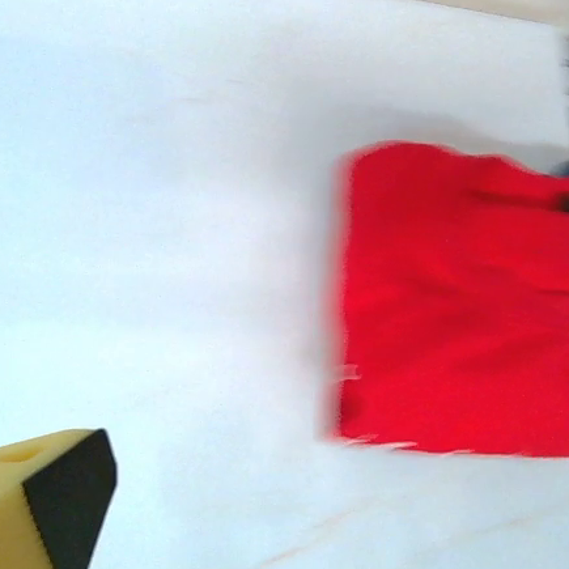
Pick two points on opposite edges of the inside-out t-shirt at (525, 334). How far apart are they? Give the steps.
Physical span ≈ 16.8 cm
Opposite edges: (520, 455), (532, 171)
Span in the image = √((532 − 520)² + (455 − 171)²) = 284 px
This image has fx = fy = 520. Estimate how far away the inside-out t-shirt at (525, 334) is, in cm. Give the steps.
Depth = focal length × physical span / span in the image = 520 × 16.8 / 284 = 30.8 cm
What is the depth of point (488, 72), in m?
0.402
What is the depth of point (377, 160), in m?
0.298
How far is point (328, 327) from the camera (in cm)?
31.4
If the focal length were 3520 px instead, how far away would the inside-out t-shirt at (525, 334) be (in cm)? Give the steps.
Depth = focal length × physical span / span in the image = 3520 × 16.8 / 284 = 208.2 cm
